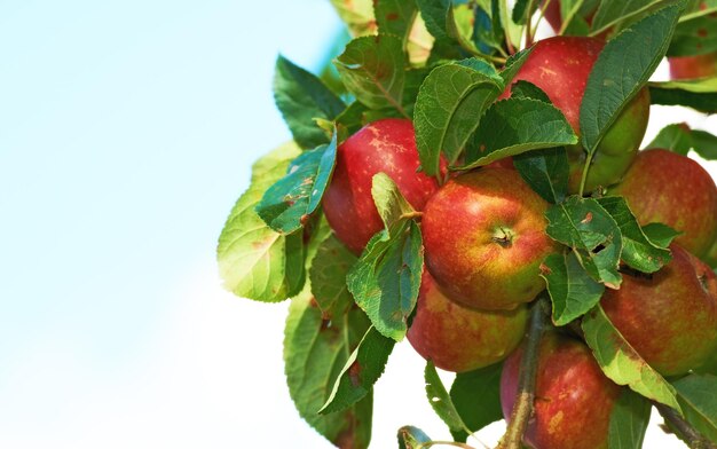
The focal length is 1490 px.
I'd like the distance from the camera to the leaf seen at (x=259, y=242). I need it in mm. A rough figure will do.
Around 731 millimetres

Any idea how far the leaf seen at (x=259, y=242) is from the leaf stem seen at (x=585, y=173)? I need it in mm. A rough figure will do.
Around 171 millimetres

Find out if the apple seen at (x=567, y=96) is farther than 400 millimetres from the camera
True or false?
True

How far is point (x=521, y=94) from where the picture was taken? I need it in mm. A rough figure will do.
Around 639 millimetres

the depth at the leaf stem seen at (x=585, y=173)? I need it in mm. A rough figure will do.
Around 652 millimetres

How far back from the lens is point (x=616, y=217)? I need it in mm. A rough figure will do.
Around 629 millimetres

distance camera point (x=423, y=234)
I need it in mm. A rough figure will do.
Around 649 millimetres

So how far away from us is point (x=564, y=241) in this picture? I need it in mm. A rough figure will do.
Around 624 millimetres

